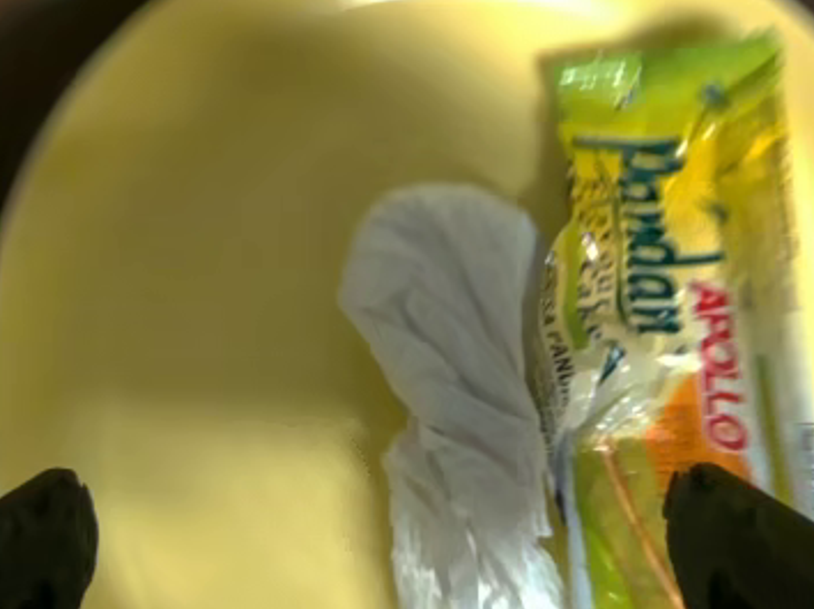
Input: Relative to the gripper's current aim, how far over and up or down is the yellow plate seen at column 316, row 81?
Output: 1.2 cm to the left, then 3.2 cm up
Input: In the approach direction, what's the distance between the fingertips and the yellow plate?
Output: 9.0 cm
